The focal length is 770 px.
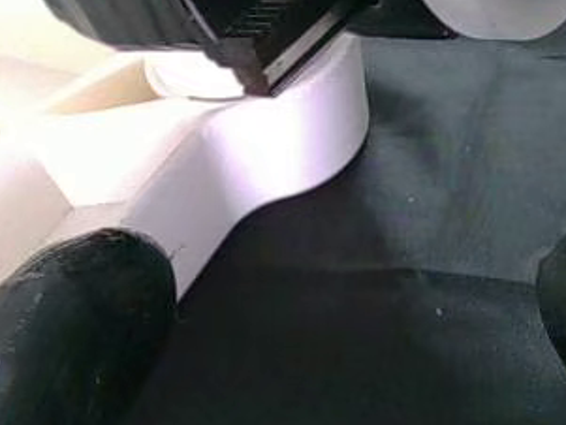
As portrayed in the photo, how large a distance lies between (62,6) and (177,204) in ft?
0.139

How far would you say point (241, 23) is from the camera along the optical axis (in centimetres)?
11.5

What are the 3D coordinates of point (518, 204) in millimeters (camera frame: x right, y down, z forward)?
(44, -1, 143)

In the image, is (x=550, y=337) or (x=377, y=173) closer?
(x=550, y=337)

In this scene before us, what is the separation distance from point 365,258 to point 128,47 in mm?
59

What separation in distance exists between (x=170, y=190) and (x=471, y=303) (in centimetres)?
5.9

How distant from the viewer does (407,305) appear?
13.5 cm

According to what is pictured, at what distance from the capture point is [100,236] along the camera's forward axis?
0.303 ft

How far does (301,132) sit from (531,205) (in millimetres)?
46

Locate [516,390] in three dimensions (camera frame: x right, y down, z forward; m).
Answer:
(0.034, 0.026, 0.113)

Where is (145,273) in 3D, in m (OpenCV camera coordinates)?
(-0.016, 0.007, 0.089)

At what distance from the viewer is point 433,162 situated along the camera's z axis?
0.517ft

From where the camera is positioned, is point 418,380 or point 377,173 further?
point 377,173

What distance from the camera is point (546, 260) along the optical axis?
0.117 metres

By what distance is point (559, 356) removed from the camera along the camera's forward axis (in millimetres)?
110

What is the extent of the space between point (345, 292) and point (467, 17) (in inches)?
2.18

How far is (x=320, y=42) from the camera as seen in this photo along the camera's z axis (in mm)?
122

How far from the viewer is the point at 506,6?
11.0cm

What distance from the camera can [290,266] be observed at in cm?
15.0

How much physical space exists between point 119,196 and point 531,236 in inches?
3.12
